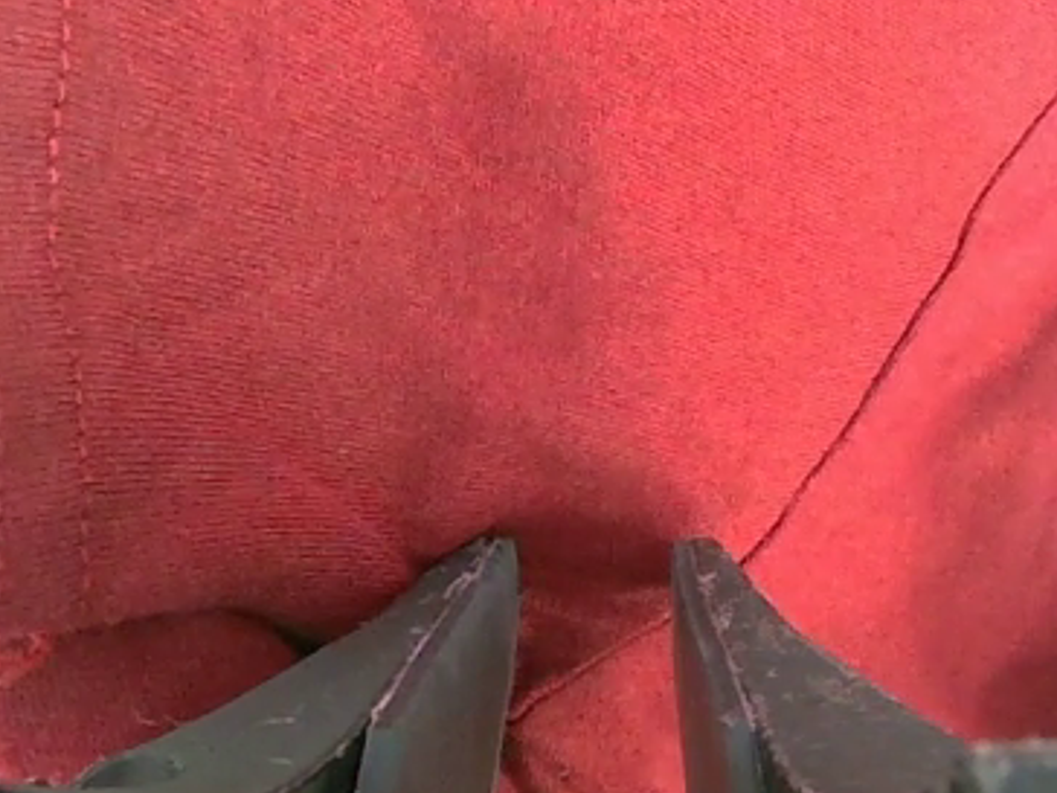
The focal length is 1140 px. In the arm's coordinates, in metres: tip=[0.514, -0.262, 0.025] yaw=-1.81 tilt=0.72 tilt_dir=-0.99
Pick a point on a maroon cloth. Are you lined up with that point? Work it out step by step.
Maroon cloth: pixel (309, 152)
Spot straight below the gripper: (577, 550)
Gap right in the image ≈ -0.031 m
Gap up in the image ≈ 0.055 m
Image right, in the arm's axes = (cos(yaw), sin(yaw)) = (cos(-1.81), sin(-1.81)) = (-0.237, -0.972)
Image up, in the arm's axes = (-sin(yaw), cos(yaw)) = (0.972, -0.237)
Move = gap right × image right + gap up × image up = -0.031 × (-0.237, -0.972) + 0.055 × (0.972, -0.237) = (0.061, 0.017) m
New position = tip + move = (0.514, -0.262) + (0.061, 0.017) = (0.575, -0.245) m
Length of the move = √(0.061² + 0.017²) = 0.063 m
Lined up (within 0.02 m)? 0.063 ≥ 0.02, so no
